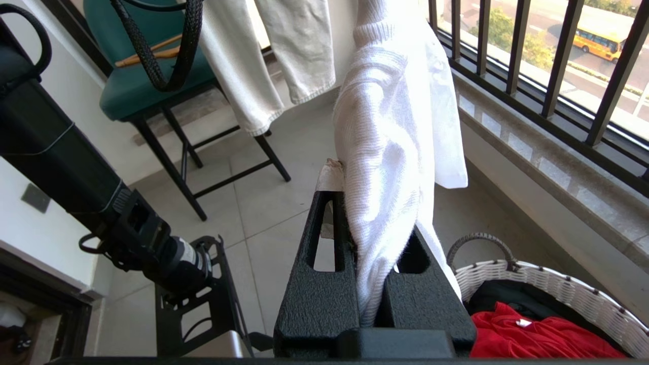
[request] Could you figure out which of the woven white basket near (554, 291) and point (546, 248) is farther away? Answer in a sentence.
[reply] In terms of distance to the camera, between the woven white basket near (554, 291) and point (546, 248) the larger belongs to point (546, 248).
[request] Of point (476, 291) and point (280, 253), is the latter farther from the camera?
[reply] yes
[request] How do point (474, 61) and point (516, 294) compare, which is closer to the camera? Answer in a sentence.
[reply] Point (474, 61) and point (516, 294) differ in depth, and the closer of them is point (516, 294).
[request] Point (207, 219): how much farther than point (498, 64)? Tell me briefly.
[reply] The range offset of point (207, 219) beyond point (498, 64) is 42 centimetres.
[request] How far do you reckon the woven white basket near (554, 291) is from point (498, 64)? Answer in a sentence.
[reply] The straight-line distance between the woven white basket near (554, 291) and point (498, 64) is 75 centimetres.
